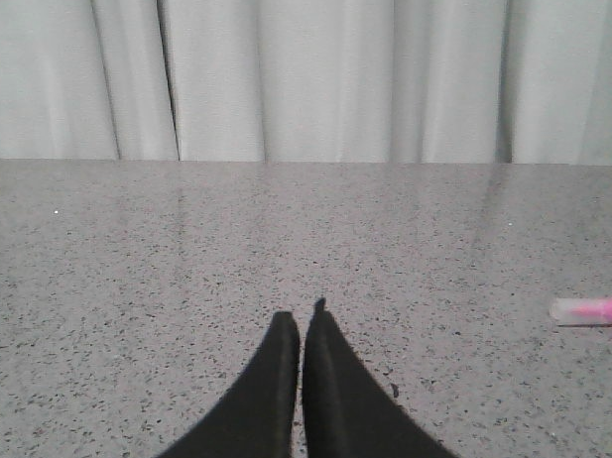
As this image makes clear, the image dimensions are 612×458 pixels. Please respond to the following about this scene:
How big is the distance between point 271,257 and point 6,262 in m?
0.192

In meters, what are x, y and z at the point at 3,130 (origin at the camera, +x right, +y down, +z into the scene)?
(-0.372, -0.121, 0.600)

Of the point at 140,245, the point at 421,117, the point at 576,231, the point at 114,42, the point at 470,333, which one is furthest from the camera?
the point at 421,117

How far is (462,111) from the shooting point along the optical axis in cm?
59.9

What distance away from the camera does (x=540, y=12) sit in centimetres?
55.3

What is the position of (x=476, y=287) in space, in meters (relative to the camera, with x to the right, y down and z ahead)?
(0.114, 0.039, 0.330)

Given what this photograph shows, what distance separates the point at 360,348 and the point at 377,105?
0.377m

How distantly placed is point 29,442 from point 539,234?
1.249 ft

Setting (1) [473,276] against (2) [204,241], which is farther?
(2) [204,241]

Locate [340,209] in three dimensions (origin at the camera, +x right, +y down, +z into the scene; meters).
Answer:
(0.033, -0.018, 0.461)

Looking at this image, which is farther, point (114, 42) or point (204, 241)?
point (114, 42)

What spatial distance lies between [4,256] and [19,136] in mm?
298

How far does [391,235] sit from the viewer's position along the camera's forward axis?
0.408m

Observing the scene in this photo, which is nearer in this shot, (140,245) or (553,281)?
(553,281)

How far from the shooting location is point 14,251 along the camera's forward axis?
37.6 centimetres

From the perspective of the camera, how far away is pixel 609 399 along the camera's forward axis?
0.779 ft

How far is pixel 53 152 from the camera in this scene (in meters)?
0.605

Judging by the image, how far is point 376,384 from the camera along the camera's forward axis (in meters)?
0.084

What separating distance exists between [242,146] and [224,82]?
7.8 centimetres

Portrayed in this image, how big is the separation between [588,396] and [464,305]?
85mm

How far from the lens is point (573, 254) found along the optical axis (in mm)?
378

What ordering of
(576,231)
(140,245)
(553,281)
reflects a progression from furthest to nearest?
(576,231)
(140,245)
(553,281)

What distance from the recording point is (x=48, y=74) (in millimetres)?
566
